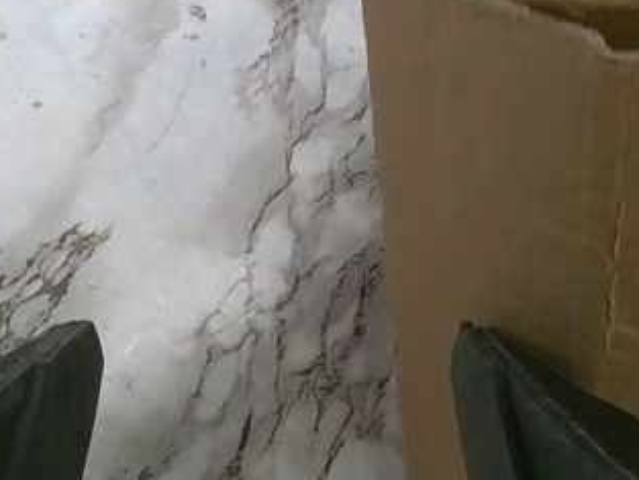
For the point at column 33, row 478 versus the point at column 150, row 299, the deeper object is the point at column 150, row 299.
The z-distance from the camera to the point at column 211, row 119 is 290 millimetres.
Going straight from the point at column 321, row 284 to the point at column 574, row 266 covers 157 millimetres.
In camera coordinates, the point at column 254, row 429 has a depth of 243 millimetres.
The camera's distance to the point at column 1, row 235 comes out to 242 millimetres.
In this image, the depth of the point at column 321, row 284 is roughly 275 millimetres.
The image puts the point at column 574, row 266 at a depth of 123 millimetres.
